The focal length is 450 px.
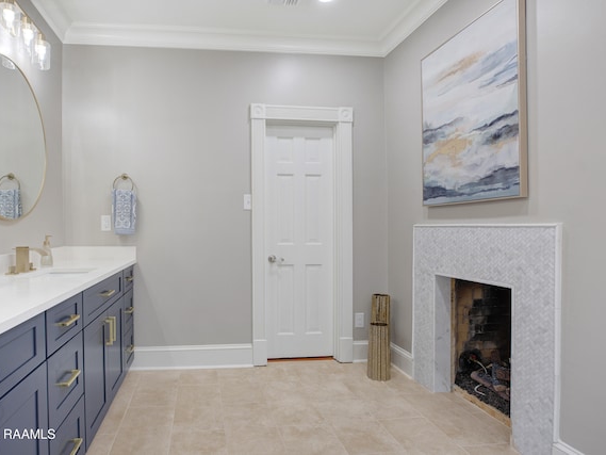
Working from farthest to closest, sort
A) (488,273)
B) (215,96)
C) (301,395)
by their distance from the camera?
(215,96), (301,395), (488,273)

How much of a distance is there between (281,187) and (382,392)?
175 centimetres

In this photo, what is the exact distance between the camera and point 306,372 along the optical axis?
11.1 ft

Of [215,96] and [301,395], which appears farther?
[215,96]

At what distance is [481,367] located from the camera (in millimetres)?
3051

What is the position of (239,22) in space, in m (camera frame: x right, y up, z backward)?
(-0.47, 1.51, -3.32)

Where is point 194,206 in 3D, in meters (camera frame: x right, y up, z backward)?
(-0.85, 0.17, -3.50)

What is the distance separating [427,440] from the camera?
2.31 m

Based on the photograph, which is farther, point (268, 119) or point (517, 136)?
point (268, 119)

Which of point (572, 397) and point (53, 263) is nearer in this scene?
point (572, 397)

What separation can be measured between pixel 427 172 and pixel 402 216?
55cm

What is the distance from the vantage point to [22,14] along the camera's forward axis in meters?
2.52

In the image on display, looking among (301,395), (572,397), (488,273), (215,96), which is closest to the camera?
(572,397)

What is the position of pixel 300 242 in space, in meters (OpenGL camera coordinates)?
(-0.02, -0.12, -3.72)

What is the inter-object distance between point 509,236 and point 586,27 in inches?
37.4

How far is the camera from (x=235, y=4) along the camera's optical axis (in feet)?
9.93

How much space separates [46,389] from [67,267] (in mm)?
1448

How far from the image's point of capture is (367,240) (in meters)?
3.71

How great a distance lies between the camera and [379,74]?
3.75 metres

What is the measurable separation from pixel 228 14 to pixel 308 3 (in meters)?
0.58

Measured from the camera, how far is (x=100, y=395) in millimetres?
2319

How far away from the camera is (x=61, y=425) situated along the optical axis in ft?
5.45

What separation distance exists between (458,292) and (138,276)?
2.34 meters
